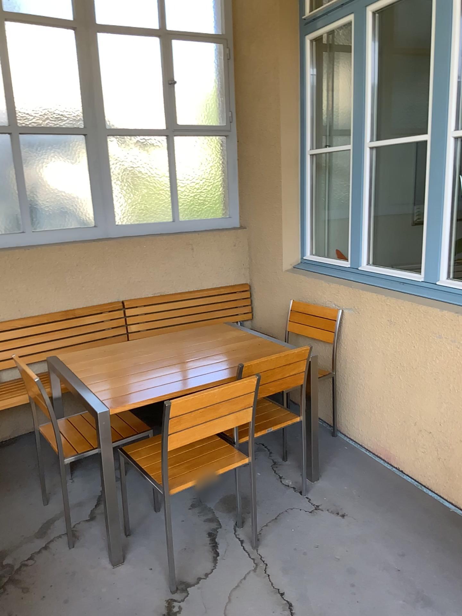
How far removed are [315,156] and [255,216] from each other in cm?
65

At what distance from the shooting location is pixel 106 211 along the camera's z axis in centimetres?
382

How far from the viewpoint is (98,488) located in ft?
9.03

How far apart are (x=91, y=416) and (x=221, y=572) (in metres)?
0.93

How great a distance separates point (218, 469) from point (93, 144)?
2574 millimetres

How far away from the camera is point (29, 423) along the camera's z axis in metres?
3.47

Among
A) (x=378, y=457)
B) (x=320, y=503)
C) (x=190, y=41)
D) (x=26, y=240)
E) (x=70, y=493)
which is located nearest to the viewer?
(x=320, y=503)

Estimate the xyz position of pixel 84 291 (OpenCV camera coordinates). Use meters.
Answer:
(-1.05, -0.07, 3.69)

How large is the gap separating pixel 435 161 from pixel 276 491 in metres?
1.92

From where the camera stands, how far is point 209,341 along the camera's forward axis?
2988 mm

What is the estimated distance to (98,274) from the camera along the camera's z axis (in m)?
3.74

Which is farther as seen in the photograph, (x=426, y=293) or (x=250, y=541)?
(x=426, y=293)

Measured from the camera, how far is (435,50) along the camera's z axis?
8.28 ft

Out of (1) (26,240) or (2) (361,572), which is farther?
(1) (26,240)

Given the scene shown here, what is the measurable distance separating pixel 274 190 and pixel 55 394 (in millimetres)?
2248

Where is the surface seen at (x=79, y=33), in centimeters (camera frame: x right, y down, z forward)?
(-103, -182, 350)

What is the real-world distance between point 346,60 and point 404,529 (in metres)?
3.12

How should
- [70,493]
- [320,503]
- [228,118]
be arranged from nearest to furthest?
[320,503] → [70,493] → [228,118]

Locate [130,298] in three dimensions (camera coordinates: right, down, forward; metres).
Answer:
(-0.76, -0.02, 3.88)

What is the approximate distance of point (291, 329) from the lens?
3.49 m

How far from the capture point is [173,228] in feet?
13.1

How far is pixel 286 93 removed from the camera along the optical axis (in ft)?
11.6
